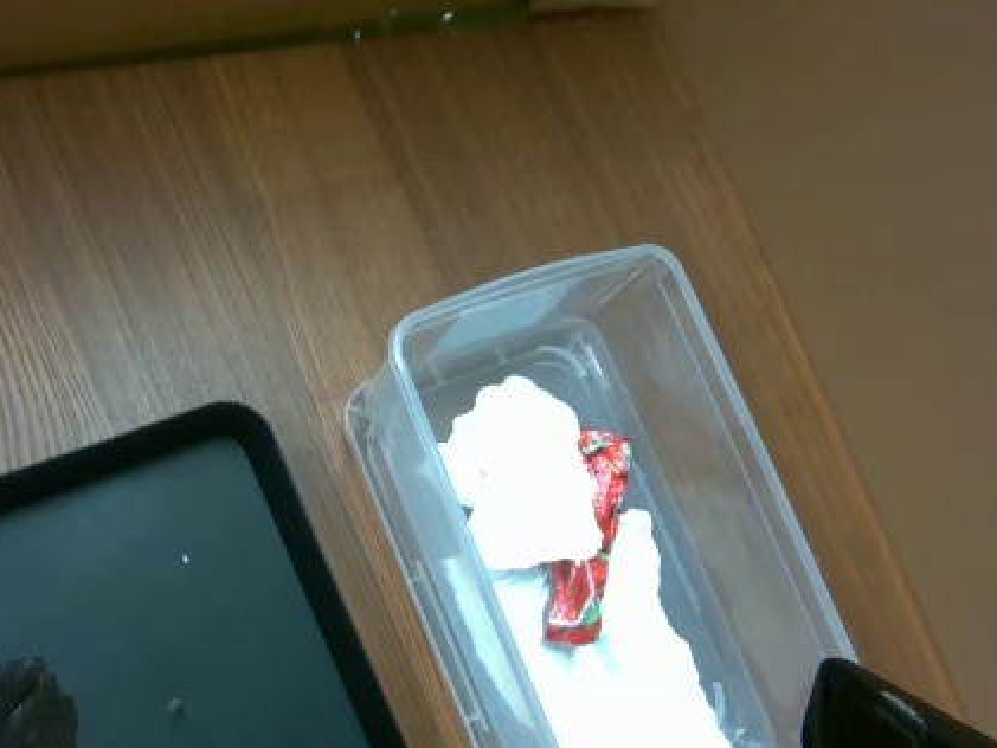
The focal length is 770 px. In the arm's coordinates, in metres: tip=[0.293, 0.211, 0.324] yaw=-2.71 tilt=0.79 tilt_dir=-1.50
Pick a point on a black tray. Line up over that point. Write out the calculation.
Black tray: at (119, 564)
Going straight down, the gripper lands at: (219, 651)
Error right in the picture ≈ -0.054 m
Error up in the picture ≈ 0.043 m
Picture right, in the arm's axes = (cos(yaw), sin(yaw)) = (cos(-2.71), sin(-2.71)) = (-0.908, -0.418)
Picture up, in the arm's axes = (-sin(yaw), cos(yaw)) = (0.418, -0.908)
Move = error right × picture right + error up × picture up = -0.054 × (-0.908, -0.418) + 0.043 × (0.418, -0.908) = (0.067, -0.016) m
Goal = tip + move = (0.293, 0.211) + (0.067, -0.016) = (0.360, 0.195) m
Length of the move = √(0.067² + (-0.016)²) = 0.069 m
Lined up before moving (within 0.02 m)? 0.069 ≥ 0.02, so no
